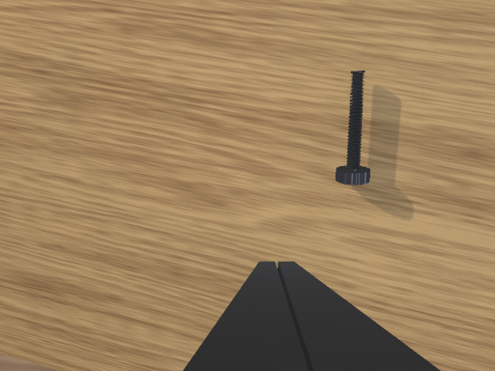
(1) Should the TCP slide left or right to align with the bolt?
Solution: right
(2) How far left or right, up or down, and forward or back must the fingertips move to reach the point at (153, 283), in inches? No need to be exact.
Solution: 2 to the left / 2 down / 2 forward
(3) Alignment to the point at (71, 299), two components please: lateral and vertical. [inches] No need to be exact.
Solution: 4 to the left / 2 down
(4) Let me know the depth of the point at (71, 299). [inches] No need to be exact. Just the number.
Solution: 7
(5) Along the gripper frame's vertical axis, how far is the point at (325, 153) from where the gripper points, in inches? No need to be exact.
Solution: 1 up
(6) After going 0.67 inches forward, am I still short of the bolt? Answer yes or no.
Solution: yes
